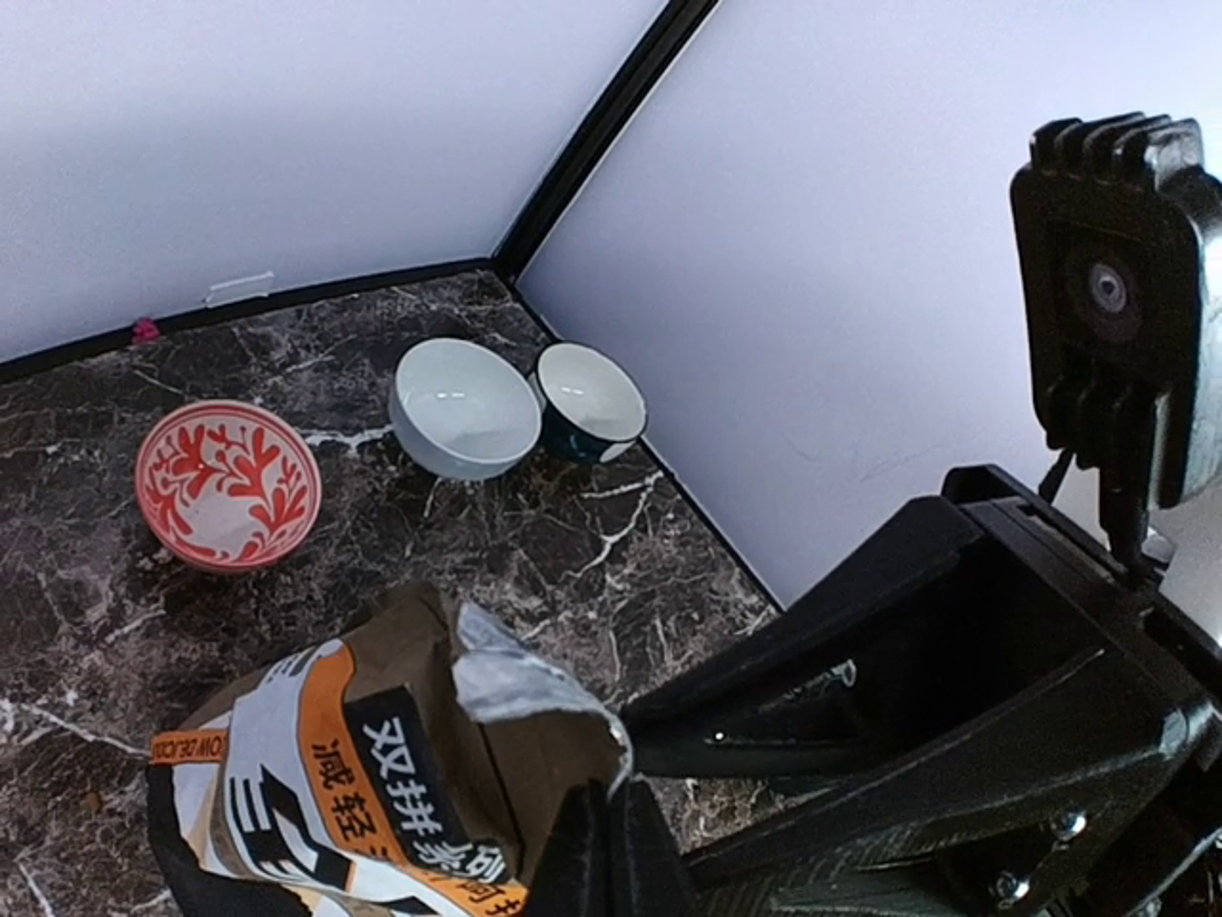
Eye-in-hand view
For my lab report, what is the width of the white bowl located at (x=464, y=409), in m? Roughly 0.114m
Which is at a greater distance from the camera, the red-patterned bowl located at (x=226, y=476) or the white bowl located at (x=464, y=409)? The white bowl
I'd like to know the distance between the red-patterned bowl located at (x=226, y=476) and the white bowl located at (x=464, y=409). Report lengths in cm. Roughly 19.8cm
